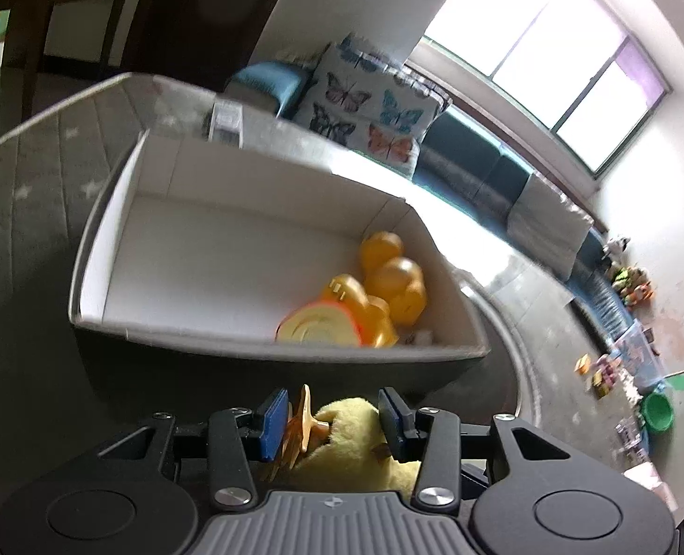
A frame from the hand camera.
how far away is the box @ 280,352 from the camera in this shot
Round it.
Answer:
around 0.17 meters
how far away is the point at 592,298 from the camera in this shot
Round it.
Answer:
around 1.98 meters
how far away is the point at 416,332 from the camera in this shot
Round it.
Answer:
around 0.31 meters
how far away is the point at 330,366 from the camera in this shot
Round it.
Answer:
around 0.19 meters
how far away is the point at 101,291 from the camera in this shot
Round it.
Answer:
around 0.18 meters
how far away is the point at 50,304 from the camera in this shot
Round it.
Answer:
around 0.18 meters
